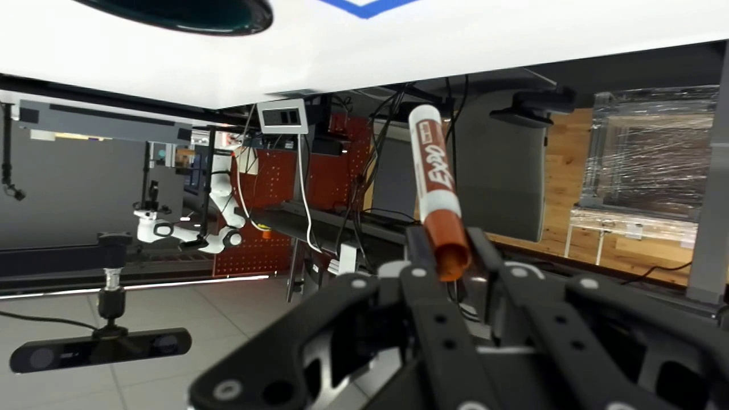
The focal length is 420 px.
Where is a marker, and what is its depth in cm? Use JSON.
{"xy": [439, 204], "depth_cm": 16.9}
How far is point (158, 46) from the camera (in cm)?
67.2
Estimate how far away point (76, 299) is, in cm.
458.4
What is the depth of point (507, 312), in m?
0.11
